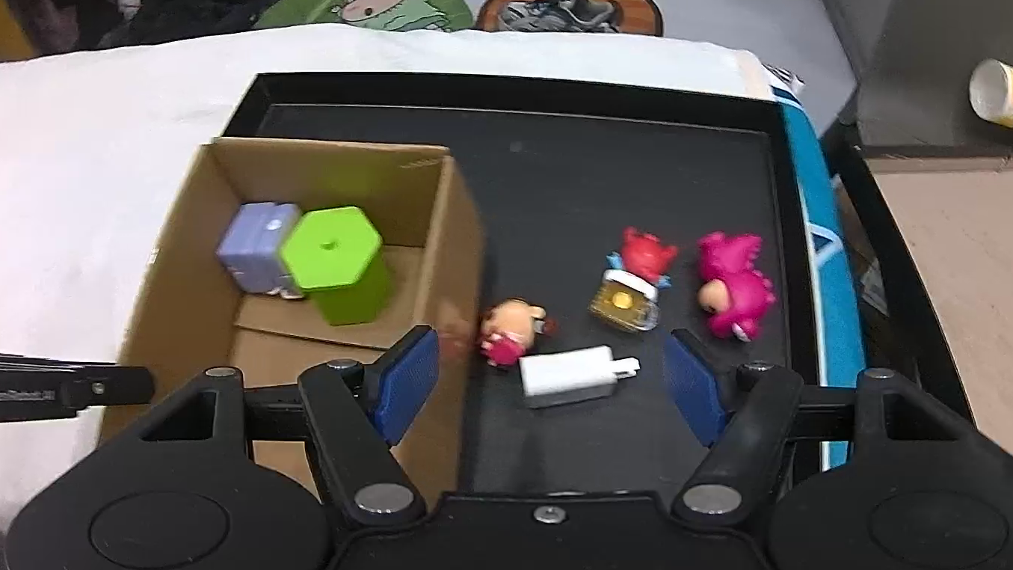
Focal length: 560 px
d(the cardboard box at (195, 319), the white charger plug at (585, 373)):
23 cm
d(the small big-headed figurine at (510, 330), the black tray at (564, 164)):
14 cm
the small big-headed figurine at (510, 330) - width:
4 cm
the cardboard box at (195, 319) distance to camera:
28 cm
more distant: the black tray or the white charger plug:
the black tray
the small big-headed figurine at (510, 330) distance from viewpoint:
30 cm
